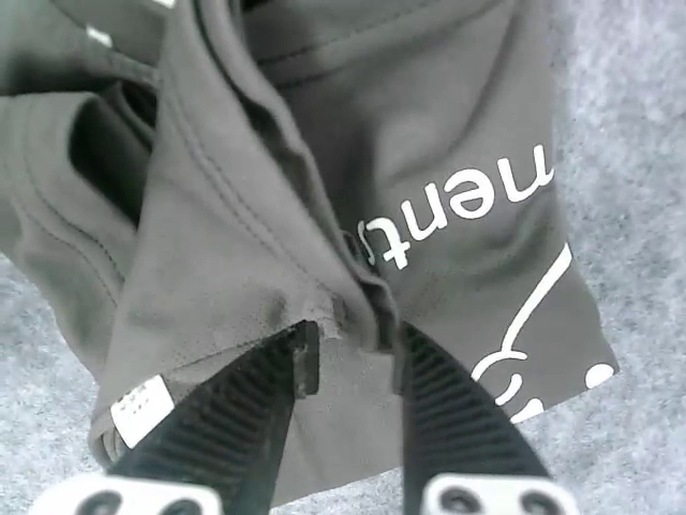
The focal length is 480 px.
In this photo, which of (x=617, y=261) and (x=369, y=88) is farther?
(x=617, y=261)

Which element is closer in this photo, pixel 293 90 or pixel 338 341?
pixel 293 90

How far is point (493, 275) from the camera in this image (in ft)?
0.469

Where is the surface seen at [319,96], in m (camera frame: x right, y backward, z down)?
(-0.008, -0.123, -0.041)

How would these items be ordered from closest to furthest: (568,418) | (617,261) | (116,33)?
(116,33) → (617,261) → (568,418)

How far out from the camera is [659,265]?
0.153m

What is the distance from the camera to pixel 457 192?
0.431 feet

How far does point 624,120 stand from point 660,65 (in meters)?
0.015

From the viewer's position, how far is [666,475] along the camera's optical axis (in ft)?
0.645

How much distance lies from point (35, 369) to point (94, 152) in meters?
0.098

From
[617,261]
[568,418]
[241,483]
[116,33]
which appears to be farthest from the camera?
[568,418]

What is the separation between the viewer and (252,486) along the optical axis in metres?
0.086

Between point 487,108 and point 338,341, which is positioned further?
point 338,341

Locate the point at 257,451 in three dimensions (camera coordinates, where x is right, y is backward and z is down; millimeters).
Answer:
(-17, -89, 35)

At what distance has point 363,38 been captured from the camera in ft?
0.384

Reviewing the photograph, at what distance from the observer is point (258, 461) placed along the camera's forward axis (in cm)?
8.9

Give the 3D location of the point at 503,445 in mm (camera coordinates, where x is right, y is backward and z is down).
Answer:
(27, -87, 34)

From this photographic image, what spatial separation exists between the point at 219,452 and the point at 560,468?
0.161 meters

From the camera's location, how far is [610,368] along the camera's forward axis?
0.152 metres

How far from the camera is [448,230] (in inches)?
5.36

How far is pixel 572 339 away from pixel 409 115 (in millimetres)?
85

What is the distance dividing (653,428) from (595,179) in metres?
0.108

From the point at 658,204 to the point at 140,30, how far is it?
0.148m
